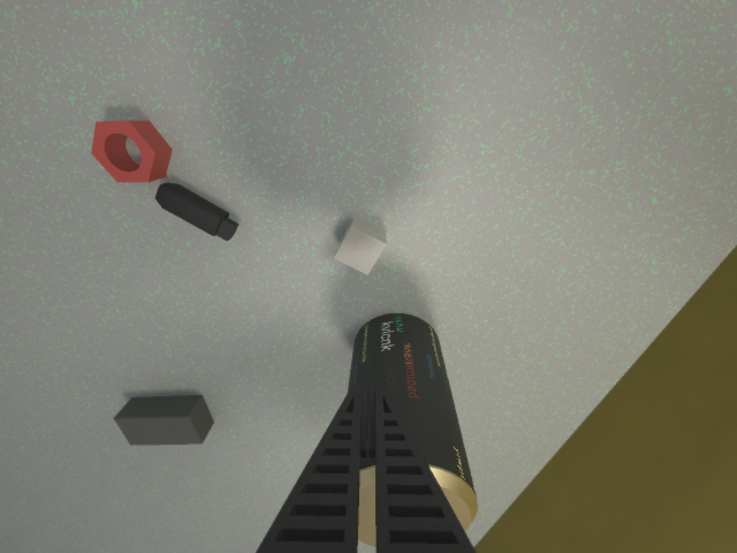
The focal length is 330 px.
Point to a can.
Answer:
[422,403]

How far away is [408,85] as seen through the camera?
17.5 centimetres

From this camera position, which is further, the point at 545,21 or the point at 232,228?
the point at 232,228

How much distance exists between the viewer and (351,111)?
182 mm

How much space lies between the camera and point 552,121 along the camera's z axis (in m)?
0.180

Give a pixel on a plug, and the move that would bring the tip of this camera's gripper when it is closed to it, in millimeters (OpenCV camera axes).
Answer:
[196, 210], offset (-104, -86, 66)

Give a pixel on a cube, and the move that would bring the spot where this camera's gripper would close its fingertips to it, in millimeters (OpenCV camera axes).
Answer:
(361, 244), offset (-4, -65, 61)

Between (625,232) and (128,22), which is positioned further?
(625,232)

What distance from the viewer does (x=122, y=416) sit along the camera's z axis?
0.274 m

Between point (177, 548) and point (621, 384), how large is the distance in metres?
0.602

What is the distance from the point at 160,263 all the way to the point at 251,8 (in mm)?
168

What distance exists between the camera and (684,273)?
21.7 cm

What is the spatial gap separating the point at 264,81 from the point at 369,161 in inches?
2.78

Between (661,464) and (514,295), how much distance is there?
296 mm

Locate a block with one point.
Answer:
[165,421]

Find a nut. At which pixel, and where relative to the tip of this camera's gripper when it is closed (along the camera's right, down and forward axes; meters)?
[119, 154], offset (-0.146, -0.117, 0.059)

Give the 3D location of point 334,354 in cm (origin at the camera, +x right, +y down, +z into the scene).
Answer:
(-2.7, 6.2, 26.1)

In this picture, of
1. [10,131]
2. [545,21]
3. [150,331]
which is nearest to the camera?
[545,21]

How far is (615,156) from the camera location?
0.187 m

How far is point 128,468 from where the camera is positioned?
344 mm

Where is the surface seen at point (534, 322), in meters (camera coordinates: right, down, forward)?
(0.122, 0.033, 0.239)

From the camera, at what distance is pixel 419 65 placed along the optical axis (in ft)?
0.561
